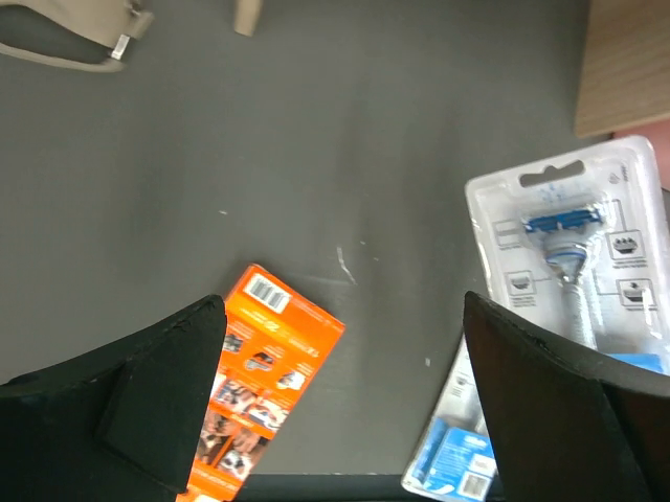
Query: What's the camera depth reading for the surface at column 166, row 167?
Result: That's 33.1 centimetres.
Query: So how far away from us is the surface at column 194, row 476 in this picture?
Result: 32.6 centimetres or so.
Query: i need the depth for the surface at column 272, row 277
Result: About 33.9 centimetres.
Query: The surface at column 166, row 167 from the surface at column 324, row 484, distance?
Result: Looks like 32.7 centimetres.
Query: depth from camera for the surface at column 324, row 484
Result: It's about 39.5 centimetres away.
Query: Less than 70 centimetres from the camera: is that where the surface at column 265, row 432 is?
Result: yes
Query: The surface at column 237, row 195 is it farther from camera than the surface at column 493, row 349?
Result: yes
